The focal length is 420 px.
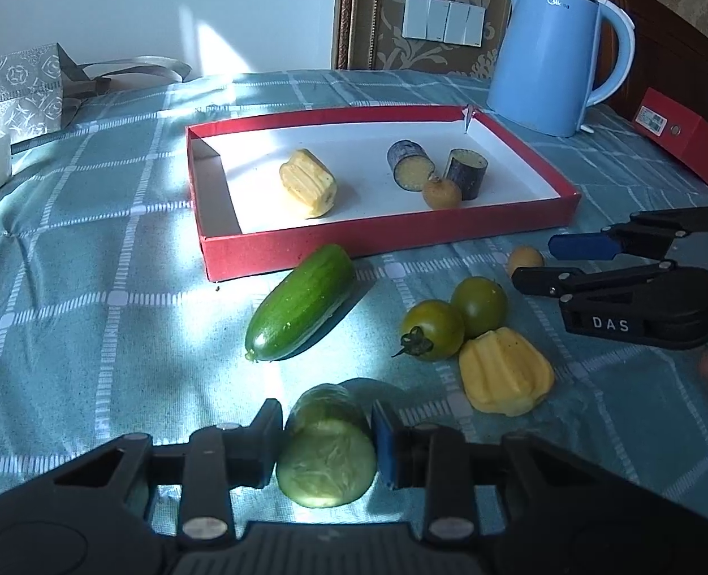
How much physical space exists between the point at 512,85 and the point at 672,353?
1.446 feet

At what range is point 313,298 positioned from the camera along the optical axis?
0.22 meters

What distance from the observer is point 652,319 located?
154 mm

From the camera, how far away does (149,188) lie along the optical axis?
32.6 centimetres

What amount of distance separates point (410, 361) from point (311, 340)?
0.182 feet

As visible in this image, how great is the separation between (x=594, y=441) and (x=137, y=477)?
0.728 ft

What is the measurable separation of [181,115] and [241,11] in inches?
14.21

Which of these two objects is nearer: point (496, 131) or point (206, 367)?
point (206, 367)

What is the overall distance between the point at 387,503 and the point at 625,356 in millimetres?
198

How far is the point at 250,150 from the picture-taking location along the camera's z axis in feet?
1.24

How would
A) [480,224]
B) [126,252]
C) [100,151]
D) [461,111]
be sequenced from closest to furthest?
[126,252], [480,224], [100,151], [461,111]

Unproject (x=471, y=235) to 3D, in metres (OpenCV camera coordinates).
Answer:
(0.089, -0.040, 0.308)

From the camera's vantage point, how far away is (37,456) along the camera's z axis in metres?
0.15

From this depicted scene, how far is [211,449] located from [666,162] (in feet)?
2.73

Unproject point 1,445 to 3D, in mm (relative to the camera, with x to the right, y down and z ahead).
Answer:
(-183, 81, 151)

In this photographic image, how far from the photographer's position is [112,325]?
0.702ft

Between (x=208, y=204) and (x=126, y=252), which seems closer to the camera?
(x=126, y=252)

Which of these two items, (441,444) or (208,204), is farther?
(208,204)

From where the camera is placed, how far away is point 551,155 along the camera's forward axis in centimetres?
48.1

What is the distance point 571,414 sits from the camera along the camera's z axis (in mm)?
208

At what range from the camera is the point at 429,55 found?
727mm

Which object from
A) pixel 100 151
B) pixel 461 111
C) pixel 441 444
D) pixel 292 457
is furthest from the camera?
pixel 461 111

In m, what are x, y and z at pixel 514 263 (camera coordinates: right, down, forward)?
(0.111, -0.017, 0.277)
